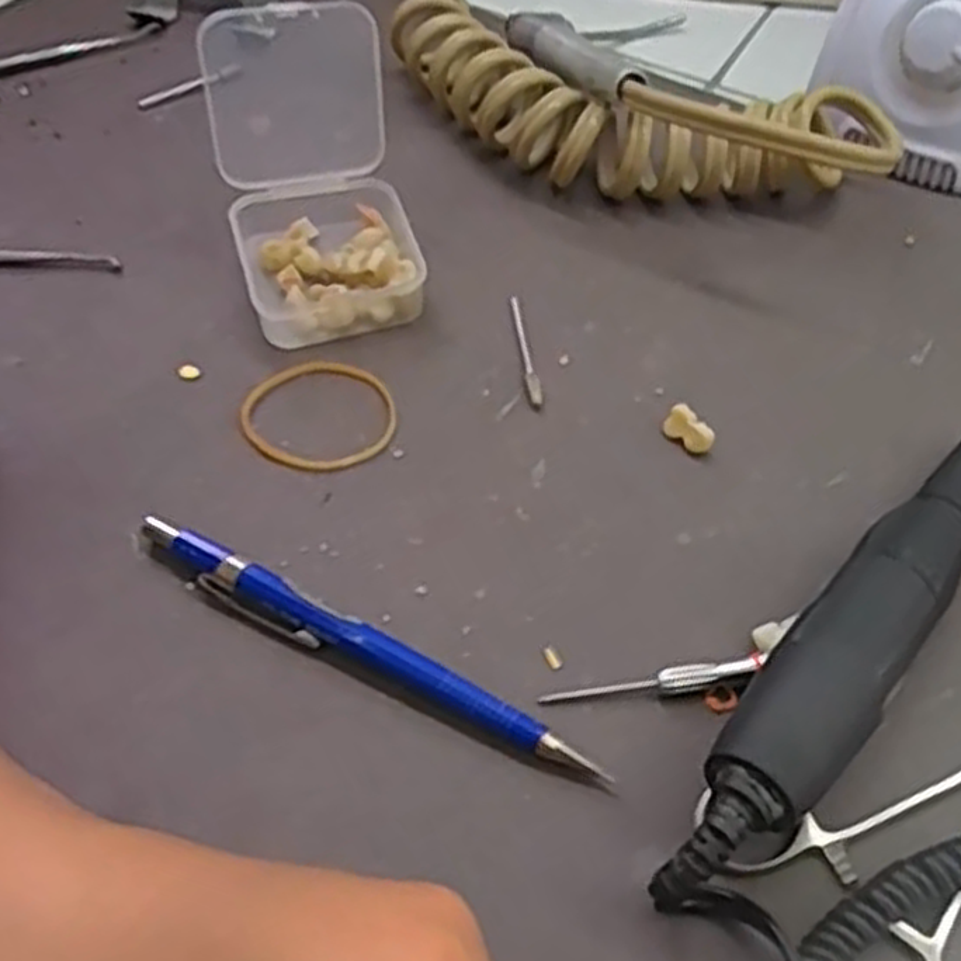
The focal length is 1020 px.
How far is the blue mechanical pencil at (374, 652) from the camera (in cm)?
25.8
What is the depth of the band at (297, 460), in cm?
30.7
